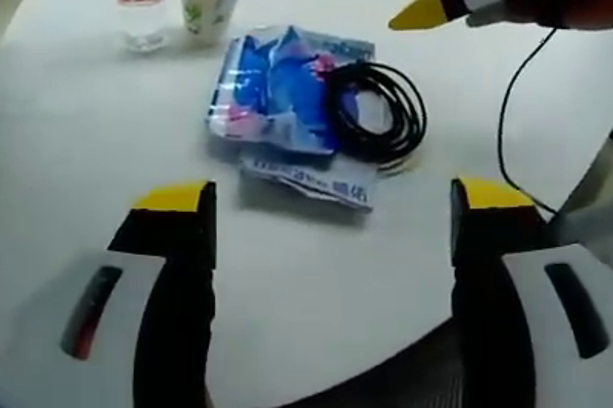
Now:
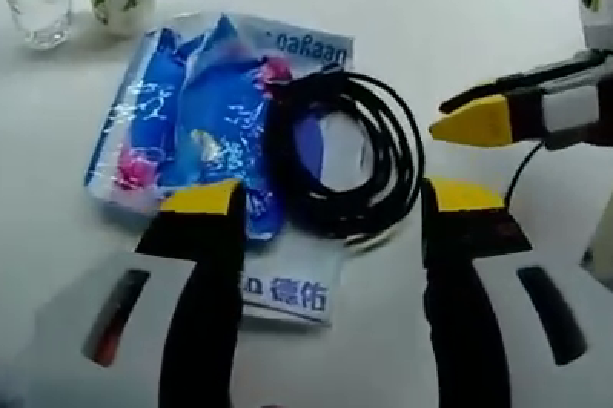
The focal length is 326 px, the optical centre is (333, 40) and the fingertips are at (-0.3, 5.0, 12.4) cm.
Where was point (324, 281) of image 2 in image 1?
[366, 186]
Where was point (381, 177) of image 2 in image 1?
[398, 128]
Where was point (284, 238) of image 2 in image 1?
[338, 160]
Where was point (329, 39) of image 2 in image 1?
[358, 44]
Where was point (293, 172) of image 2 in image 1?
[342, 122]
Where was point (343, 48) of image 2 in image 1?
[368, 50]
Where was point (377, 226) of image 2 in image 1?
[397, 154]
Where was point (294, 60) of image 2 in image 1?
[336, 57]
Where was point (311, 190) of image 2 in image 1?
[353, 133]
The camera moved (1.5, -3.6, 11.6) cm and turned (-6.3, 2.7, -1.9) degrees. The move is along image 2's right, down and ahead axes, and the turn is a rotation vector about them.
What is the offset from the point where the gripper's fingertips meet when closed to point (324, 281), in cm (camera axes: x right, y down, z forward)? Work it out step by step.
Match in image 1: (366, 186)
Lens distortion: too large to triangulate
Estimated depth ≈ 13.5 cm
Right of the camera ≈ -0.4 cm
Down from the camera ≈ 12.5 cm
Offset = (right, down, depth) − fingertips = (-0.4, 12.5, 13.5) − (-0.3, 5.0, 12.4) = (-0.1, 7.5, 1.1) cm
Would closing now pinch that exact spot? no
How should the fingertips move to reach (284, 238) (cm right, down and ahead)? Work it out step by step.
Match in image 1: (338, 160)
Lens distortion: too large to triangulate
Estimated depth ≈ 15.3 cm
Right of the camera ≈ -2.7 cm
Down from the camera ≈ 10.9 cm
Offset = (right, down, depth) − fingertips = (-2.7, 10.9, 15.3) − (-0.3, 5.0, 12.4) = (-2.4, 5.9, 2.9) cm
Would closing now pinch that exact spot? no
